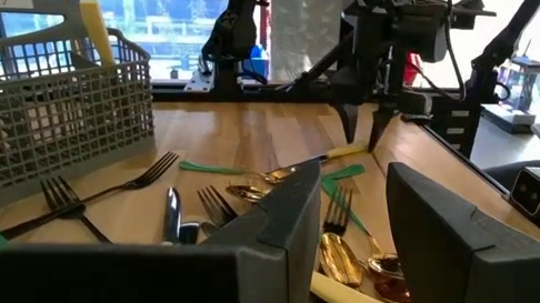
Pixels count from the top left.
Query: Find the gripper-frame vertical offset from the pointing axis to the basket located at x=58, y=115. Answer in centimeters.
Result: Go 8.3 centimeters down.
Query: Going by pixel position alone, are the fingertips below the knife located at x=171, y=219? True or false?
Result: False.
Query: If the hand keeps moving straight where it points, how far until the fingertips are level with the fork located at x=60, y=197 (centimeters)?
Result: Something like 24.9 centimeters.
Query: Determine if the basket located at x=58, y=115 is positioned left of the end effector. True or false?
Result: true
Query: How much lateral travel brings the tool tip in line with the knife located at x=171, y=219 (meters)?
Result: Probably 0.169 meters left.
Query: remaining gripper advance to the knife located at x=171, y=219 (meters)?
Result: Still 0.221 meters.
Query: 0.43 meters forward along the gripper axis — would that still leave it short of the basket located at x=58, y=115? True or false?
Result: false
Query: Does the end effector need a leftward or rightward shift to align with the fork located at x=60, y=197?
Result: Confirmed: left.
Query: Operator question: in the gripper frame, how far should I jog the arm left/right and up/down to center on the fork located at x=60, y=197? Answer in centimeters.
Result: Shift 30.6 centimeters left and 16.6 centimeters down.
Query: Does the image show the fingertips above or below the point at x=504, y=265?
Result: The fingertips appear above the point at x=504, y=265 in the image.
